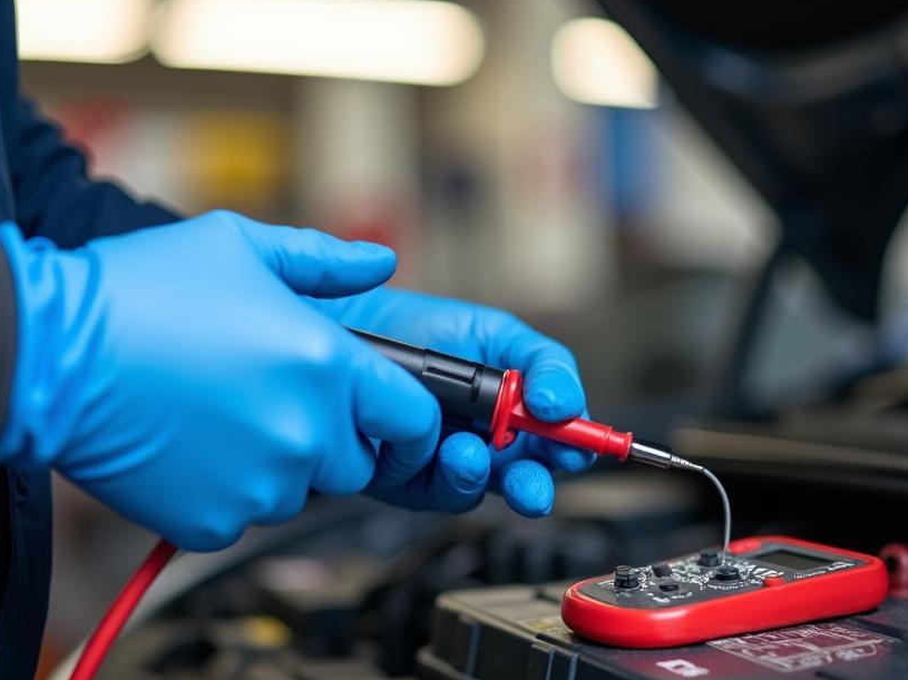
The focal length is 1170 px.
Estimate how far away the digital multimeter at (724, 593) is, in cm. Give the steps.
Edges: (564, 622), (883, 562)
True size ≈ 23.4 cm
Apparent size = √((883 − 564)² + (622 − 562)²) = 325 px
Distance from the camera = focal length × true size / apparent size = 1170 × 23.4 / 325 = 84.2 cm
